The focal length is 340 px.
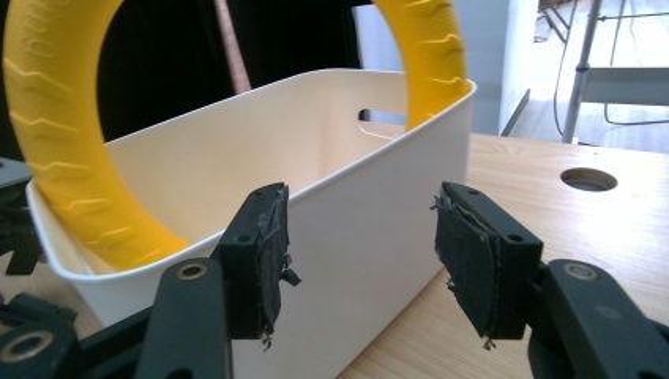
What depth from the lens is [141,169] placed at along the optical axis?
26.6 cm

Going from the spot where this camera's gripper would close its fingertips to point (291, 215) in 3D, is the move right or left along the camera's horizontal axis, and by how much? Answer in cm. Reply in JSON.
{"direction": "left", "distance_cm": 2.6}

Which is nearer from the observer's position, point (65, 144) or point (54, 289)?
point (65, 144)

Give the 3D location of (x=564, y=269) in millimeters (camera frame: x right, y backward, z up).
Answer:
(44, -65, -15)

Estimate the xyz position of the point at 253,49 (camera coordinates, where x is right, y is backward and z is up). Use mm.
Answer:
(-346, -1469, 598)

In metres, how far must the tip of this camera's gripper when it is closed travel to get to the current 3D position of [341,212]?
0.056

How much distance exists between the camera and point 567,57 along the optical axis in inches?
97.62

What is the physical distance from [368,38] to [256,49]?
51.1cm

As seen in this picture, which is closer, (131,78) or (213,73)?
(131,78)

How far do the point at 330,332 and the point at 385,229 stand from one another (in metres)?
0.067

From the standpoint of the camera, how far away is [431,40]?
8.51 inches

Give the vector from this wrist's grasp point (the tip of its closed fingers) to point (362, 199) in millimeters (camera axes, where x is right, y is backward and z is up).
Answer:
(6, -63, 1)

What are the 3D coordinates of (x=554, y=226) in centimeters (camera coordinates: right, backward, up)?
(20.4, -31.5, -3.5)

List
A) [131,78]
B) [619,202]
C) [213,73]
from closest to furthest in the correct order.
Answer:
1. [619,202]
2. [131,78]
3. [213,73]

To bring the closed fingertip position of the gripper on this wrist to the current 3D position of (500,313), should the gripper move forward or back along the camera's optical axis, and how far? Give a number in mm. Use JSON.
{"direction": "back", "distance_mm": 39}

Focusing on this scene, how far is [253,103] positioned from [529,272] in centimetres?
28.4

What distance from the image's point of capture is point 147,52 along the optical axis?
1153mm

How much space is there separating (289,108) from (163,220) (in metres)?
0.153

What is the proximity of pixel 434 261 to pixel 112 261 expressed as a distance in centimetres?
21.9

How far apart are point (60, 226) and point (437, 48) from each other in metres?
0.246

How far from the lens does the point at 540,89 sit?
87.69 inches

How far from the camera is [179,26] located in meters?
1.229

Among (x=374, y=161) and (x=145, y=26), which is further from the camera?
(x=145, y=26)

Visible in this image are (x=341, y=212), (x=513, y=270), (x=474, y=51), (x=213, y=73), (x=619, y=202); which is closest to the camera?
(x=513, y=270)

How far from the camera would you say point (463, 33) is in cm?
151.6

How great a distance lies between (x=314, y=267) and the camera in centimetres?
16.8

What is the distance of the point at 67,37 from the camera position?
18.1cm
